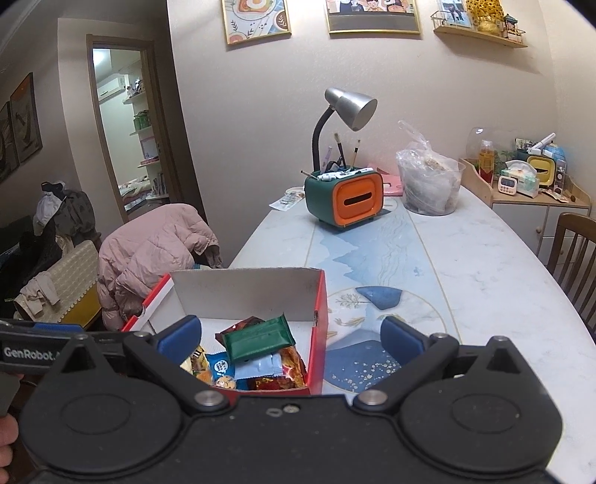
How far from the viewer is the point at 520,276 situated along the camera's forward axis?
449mm

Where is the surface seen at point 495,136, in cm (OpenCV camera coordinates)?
(87.9, -50.6, 88.1)

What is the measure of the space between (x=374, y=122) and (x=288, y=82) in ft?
1.298

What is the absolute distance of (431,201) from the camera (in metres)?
0.742

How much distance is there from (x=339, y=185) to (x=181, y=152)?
93.56 inches

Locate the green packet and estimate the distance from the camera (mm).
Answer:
[257,337], 324 mm

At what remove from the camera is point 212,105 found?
1.106m

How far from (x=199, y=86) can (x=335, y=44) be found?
2.084 ft

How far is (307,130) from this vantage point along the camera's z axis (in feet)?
3.591

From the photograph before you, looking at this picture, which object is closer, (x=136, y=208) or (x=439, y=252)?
(x=439, y=252)

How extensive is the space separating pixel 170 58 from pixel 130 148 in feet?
4.519

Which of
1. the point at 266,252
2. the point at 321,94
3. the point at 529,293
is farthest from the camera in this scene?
the point at 321,94

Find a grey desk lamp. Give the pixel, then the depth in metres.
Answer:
[350, 106], 0.773 metres

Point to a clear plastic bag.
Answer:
(428, 182)

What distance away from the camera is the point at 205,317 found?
49.8cm

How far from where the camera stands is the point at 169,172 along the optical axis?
2.590 metres

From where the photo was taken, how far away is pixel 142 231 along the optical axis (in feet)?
3.314

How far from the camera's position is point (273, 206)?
96.5 cm

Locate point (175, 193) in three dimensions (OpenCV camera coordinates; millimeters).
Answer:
(-1236, -633, 2708)

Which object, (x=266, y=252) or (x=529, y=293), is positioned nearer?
(x=529, y=293)
